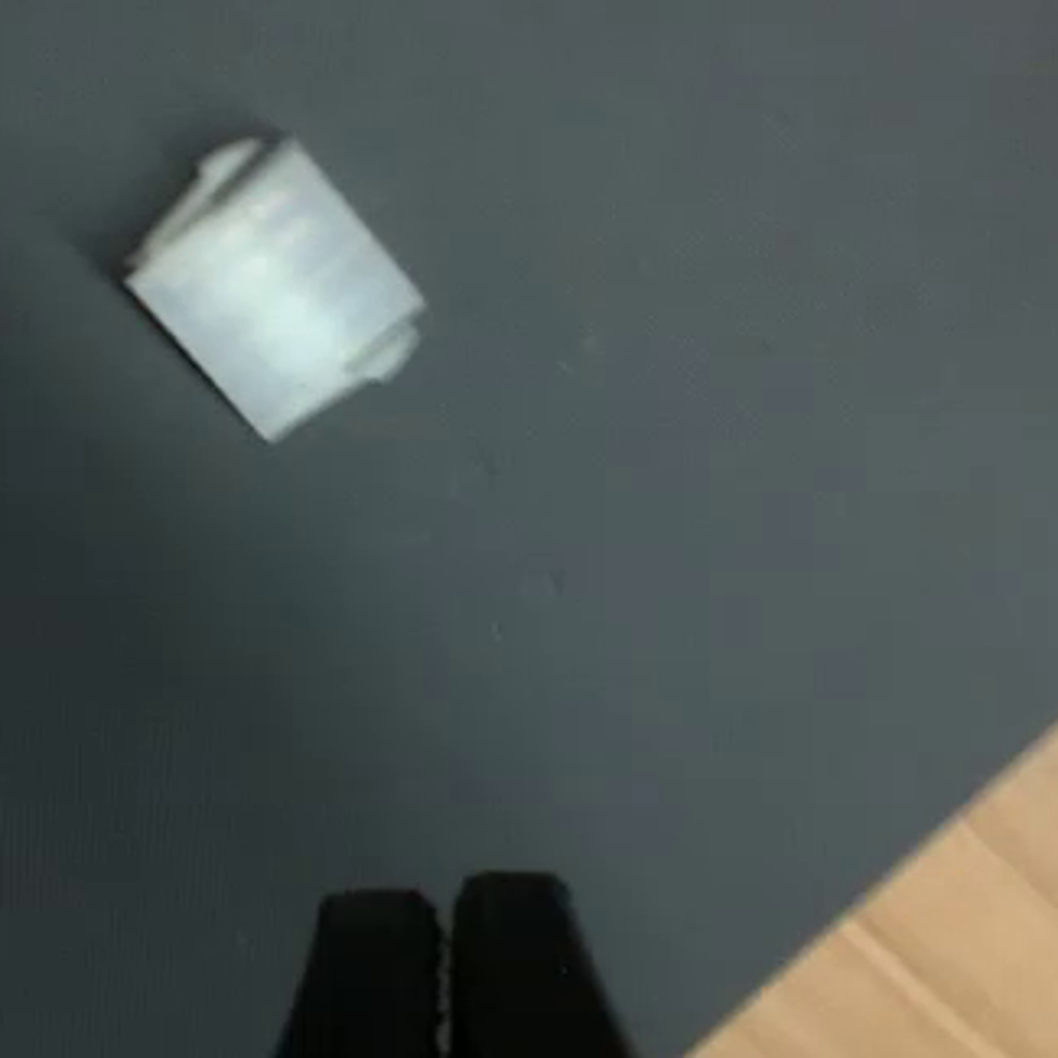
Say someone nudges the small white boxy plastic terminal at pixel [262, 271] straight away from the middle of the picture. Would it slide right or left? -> Left
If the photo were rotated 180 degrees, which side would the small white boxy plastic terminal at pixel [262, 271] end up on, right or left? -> Right
